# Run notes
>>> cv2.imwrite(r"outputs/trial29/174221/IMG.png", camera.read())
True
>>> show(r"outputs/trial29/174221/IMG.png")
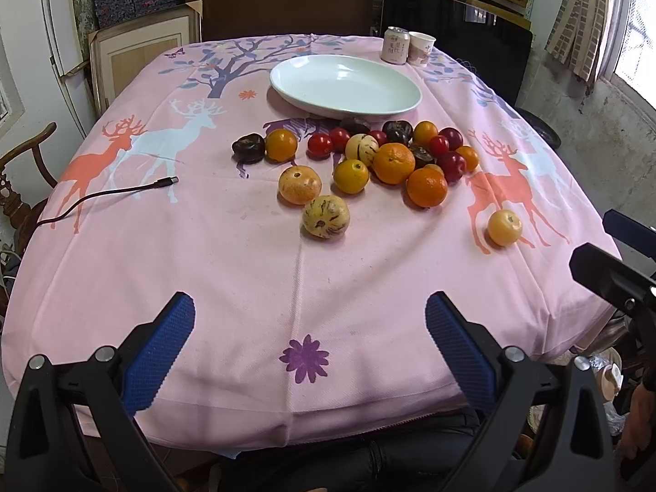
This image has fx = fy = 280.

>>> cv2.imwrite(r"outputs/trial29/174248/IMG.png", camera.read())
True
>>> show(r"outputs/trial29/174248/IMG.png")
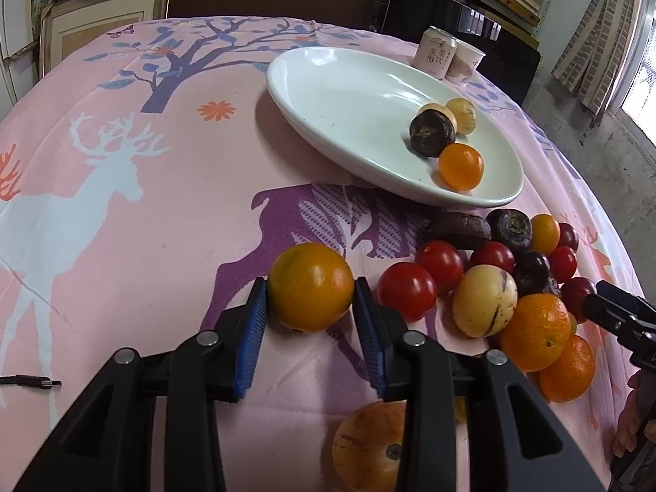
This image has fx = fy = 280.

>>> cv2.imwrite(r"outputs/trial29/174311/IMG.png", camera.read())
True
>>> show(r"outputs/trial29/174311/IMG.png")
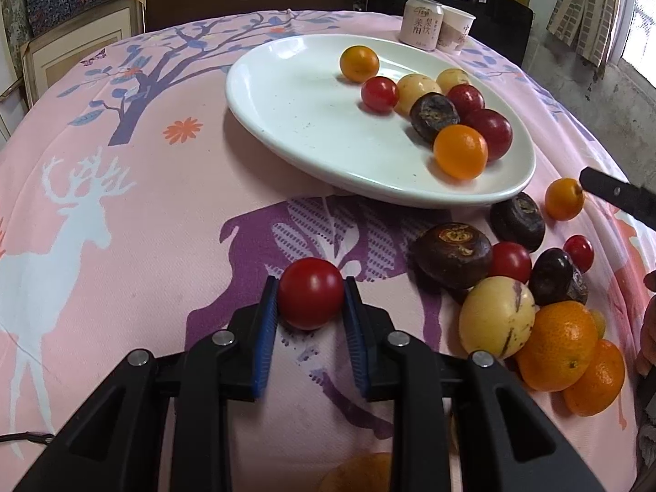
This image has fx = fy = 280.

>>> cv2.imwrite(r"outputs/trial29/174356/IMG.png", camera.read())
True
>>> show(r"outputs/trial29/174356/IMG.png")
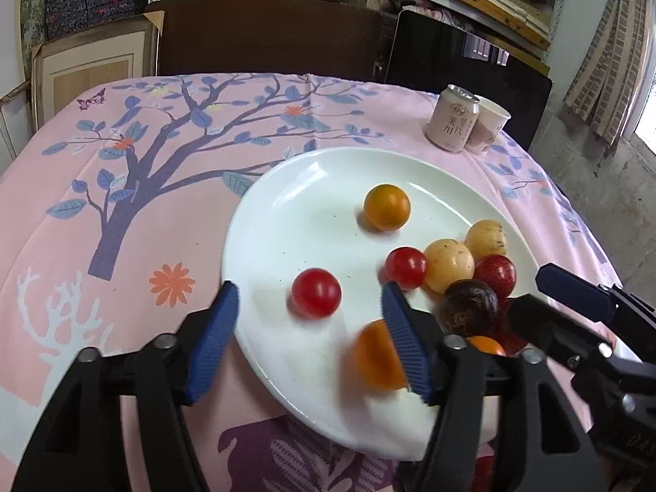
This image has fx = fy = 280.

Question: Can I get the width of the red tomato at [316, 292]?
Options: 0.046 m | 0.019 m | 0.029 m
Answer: 0.029 m

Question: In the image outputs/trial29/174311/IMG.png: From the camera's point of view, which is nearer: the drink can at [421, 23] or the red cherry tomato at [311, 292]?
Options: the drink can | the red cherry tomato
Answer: the red cherry tomato

